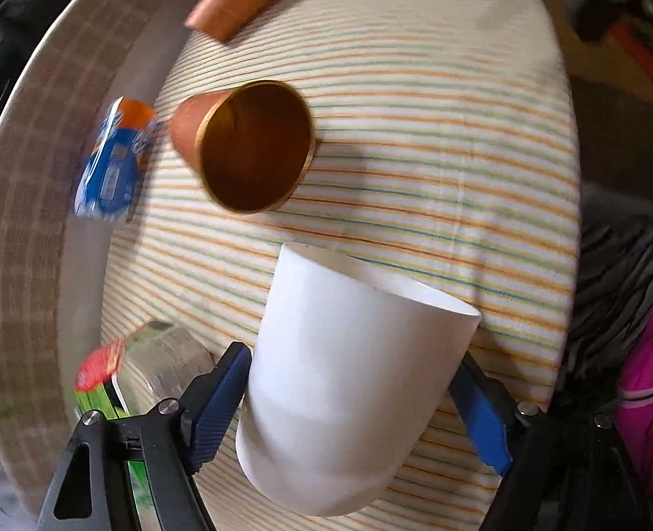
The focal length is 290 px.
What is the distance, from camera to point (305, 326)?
3.03 inches

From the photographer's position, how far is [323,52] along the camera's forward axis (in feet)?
0.59

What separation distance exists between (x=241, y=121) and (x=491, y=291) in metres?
0.17

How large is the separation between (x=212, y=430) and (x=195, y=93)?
302mm

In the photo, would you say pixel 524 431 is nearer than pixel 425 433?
Yes

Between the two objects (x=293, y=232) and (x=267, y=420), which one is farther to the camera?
(x=293, y=232)

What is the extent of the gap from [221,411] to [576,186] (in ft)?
0.61

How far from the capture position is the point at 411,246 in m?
0.14

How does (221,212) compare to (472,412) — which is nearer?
(472,412)

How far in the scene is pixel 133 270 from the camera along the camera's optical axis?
0.811 feet

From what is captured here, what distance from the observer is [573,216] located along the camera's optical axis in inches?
4.24

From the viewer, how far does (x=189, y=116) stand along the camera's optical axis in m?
0.14

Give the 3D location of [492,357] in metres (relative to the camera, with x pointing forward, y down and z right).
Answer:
(0.119, 0.043, 0.078)

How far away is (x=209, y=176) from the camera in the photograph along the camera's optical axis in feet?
0.46

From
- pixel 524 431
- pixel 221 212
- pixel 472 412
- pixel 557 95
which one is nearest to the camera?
pixel 524 431

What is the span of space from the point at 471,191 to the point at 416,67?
9.2 centimetres

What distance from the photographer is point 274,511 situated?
15.7cm

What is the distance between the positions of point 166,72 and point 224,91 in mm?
310

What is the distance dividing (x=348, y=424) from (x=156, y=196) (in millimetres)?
262

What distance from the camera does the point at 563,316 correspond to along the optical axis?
0.347 feet

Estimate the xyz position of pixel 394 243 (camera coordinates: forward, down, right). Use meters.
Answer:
(0.146, -0.011, 0.034)

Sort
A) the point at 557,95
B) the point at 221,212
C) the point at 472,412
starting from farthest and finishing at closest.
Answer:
the point at 221,212 > the point at 557,95 > the point at 472,412

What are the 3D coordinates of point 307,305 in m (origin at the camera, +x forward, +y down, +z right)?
(0.077, 0.010, -0.005)
